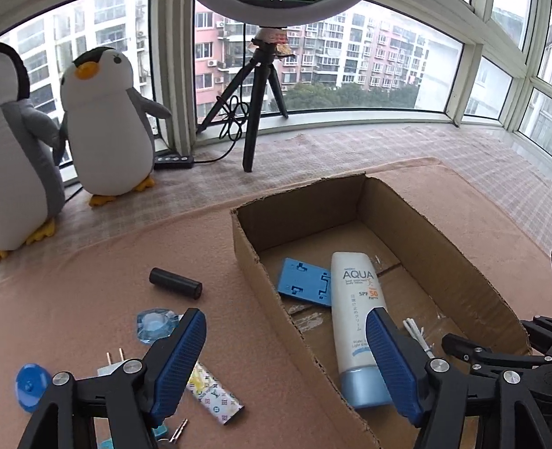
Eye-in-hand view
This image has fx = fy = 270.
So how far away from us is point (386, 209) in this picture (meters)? 0.277 meters.
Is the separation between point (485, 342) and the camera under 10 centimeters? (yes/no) no
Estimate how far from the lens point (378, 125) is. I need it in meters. Estimated at 0.605 meters.
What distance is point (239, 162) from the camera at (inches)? 16.3 inches, roughly.
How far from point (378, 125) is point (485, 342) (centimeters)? 55.8 centimeters or so.
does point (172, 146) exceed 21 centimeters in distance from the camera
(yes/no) yes
